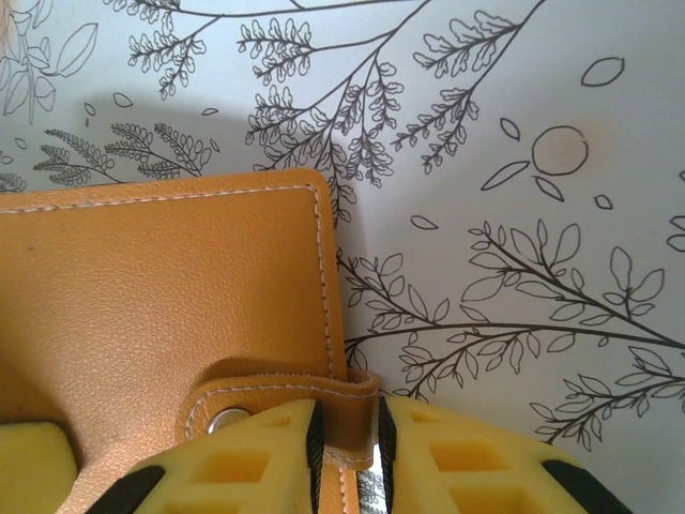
Question: Between point x=538, y=101 and point x=577, y=299, how far is it, in inches?
Answer: 1.5 in

Question: Depth check: which is nearer the camera, point x=577, y=299 or point x=137, y=157?
Answer: point x=577, y=299

Question: Quick check: how far is point x=231, y=478 from point x=260, y=189, in inches?
Answer: 2.1 in

Question: Can you tell how far point x=99, y=281 is from the camera, in inches?
Answer: 3.4 in

Question: distance from camera to point x=538, y=101, in inches?
Answer: 2.9 in

Question: What's the distance to point x=260, y=189 from the camera position, in inches?
Answer: 3.3 in

Question: What distance separates point x=231, y=478 from the camera, in inches?
Answer: 2.8 in

